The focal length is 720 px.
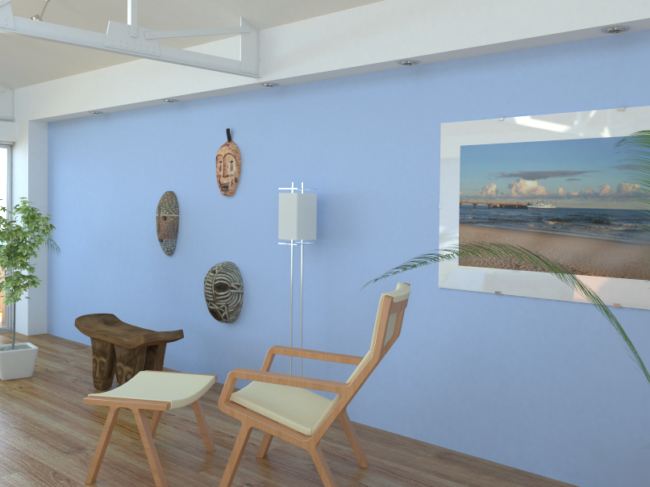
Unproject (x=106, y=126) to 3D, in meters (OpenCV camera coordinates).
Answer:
(-2.03, -1.09, 6.66)

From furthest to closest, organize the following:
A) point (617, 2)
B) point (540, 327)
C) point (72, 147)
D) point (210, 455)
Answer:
1. point (72, 147)
2. point (210, 455)
3. point (540, 327)
4. point (617, 2)

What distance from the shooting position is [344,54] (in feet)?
14.0

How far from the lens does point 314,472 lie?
12.2ft

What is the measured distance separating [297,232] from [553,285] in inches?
65.4

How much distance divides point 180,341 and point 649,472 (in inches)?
148

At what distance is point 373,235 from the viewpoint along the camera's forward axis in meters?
4.42

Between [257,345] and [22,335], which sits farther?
[22,335]

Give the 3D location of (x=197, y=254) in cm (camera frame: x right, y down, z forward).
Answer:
(-101, 8, 572)

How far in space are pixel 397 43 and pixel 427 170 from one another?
743mm

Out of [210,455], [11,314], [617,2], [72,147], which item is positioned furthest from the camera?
[11,314]

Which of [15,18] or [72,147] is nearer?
[15,18]

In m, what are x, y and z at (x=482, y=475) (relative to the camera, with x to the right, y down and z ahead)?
(0.81, 1.19, 3.68)

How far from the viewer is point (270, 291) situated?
511 centimetres

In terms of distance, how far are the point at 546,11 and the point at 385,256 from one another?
1699 millimetres

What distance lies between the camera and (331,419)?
3.23 m

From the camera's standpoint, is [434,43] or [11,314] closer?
[434,43]

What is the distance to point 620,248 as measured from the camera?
131 inches

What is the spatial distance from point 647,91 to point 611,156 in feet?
1.09

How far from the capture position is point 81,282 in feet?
23.2

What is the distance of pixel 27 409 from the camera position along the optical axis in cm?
482

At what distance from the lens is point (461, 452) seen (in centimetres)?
401

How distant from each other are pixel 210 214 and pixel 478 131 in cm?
247
